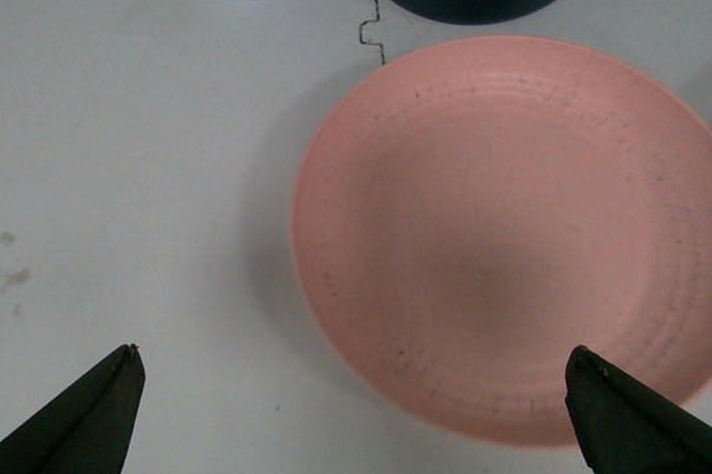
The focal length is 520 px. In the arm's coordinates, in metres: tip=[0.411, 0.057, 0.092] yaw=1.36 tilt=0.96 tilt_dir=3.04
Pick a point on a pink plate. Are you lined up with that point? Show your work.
Pink plate: pixel (501, 201)
Going straight down, the gripper lands at: (357, 428)
Error right in the picture ≈ 0.087 m
Error up in the picture ≈ 0.121 m
Picture right, in the arm's axes = (cos(yaw), sin(yaw)) = (cos(1.36), sin(1.36)) = (0.209, 0.978)
Picture up, in the arm's axes = (-sin(yaw), cos(yaw)) = (-0.978, 0.209)
Move = error right × picture right + error up × picture up = 0.087 × (0.209, 0.978) + 0.121 × (-0.978, 0.209) = (-0.100, 0.110) m
Goal = tip + move = (0.411, 0.057) + (-0.100, 0.110) = (0.311, 0.167) m
Length of the move = √((-0.100)² + 0.110²) = 0.149 m
Lined up (within 0.02 m)? 0.149 ≥ 0.02, so no
